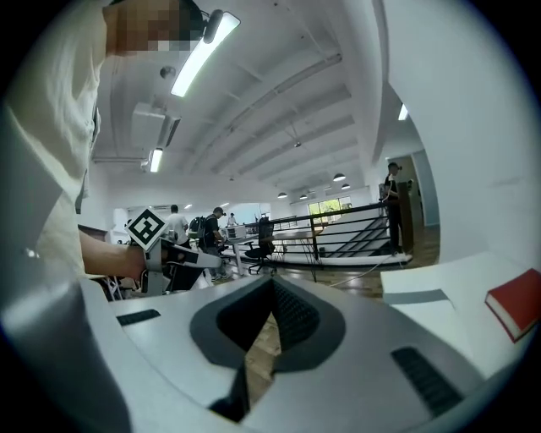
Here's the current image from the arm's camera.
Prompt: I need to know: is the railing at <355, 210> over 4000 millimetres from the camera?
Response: No.

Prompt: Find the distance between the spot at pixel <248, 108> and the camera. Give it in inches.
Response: Estimated at 81.8 inches.

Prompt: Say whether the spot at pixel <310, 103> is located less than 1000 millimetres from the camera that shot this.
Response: No.

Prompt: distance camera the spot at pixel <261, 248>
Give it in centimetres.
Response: I'd estimate 252.2 centimetres.

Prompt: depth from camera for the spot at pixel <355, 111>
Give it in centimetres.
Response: I'd say 226.0 centimetres.

